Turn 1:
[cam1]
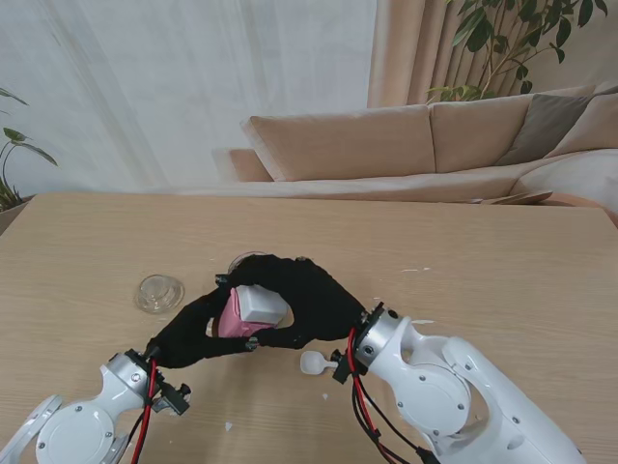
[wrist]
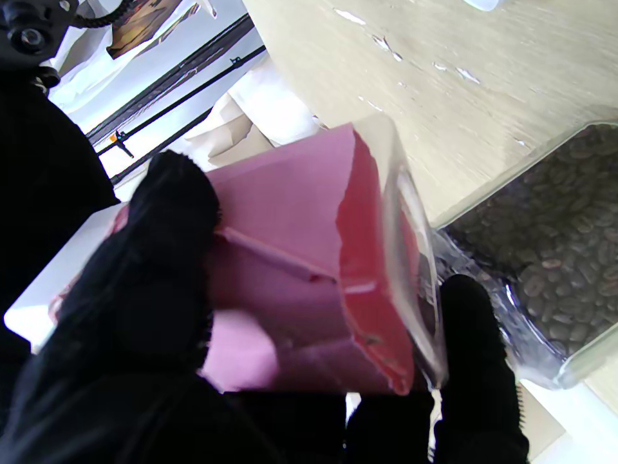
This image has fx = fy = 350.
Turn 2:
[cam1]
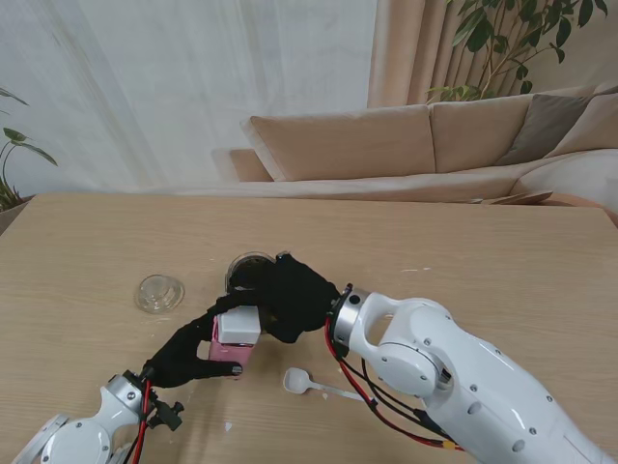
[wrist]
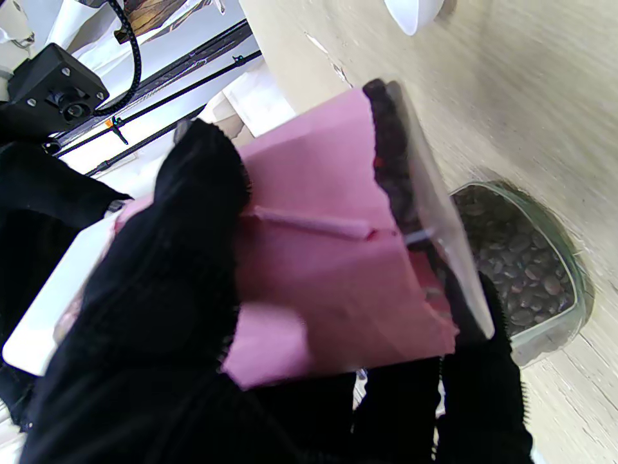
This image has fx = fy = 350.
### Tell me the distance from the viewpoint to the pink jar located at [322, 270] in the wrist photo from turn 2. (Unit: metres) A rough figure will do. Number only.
0.08

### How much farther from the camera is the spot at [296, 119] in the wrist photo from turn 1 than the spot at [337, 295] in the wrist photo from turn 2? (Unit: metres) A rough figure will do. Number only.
0.91

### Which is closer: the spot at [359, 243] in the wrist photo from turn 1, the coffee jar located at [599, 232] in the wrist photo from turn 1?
spot at [359, 243] in the wrist photo from turn 1

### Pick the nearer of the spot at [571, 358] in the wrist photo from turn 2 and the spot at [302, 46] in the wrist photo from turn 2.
spot at [571, 358] in the wrist photo from turn 2

